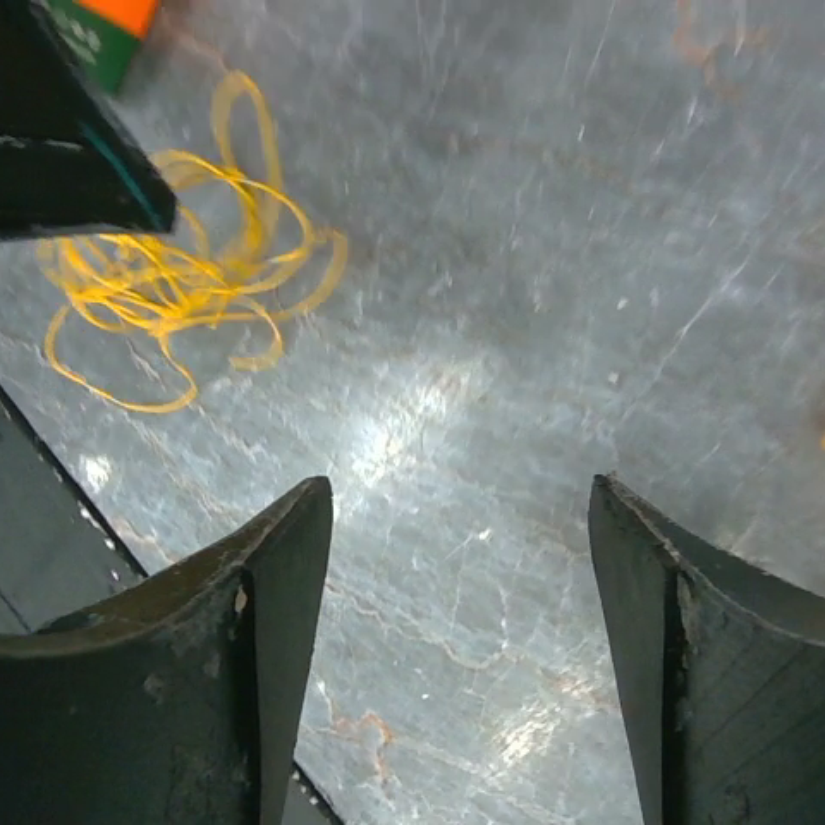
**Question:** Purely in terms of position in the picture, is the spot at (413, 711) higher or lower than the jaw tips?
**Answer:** In the picture, the spot at (413, 711) appears lower than the jaw tips.

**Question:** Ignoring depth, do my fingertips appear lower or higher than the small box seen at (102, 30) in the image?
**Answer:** The fingertips are lower in the image.

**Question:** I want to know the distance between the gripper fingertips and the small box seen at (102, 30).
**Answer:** 0.259 m, roughly.

